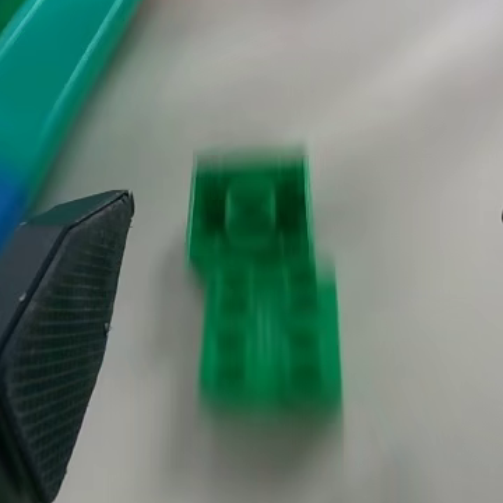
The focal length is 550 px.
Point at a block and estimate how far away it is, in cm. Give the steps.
Location: (261, 289)
Opposite edges: (250, 155), (275, 413)
Apparent span = sqrt((275 - 250)^2 + (413 - 155)^2) = 259 px
Real span: about 7.2 cm
Distance from the camera = focal length * real span / apparent span = 550 * 7.2 / 259 = 15.3 cm
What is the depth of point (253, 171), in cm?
16.2
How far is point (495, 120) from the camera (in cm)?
17.9
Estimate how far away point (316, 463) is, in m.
0.128
